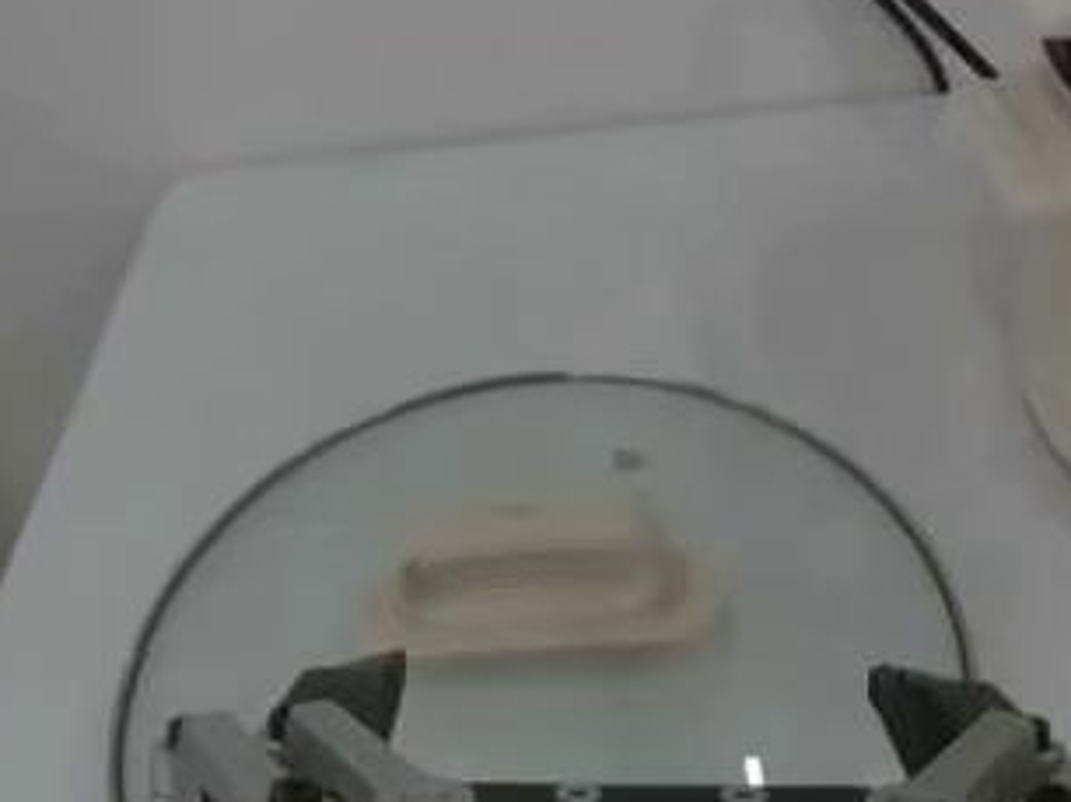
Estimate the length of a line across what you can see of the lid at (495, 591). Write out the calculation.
Physical span ~ 27.8 cm
Edges: (155, 611), (934, 567)
Span in pixels = sqrt((934 - 155)**2 + (611 - 567)**2) = 780 px
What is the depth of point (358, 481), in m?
0.453
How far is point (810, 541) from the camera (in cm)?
41.9
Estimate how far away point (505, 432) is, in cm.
47.0
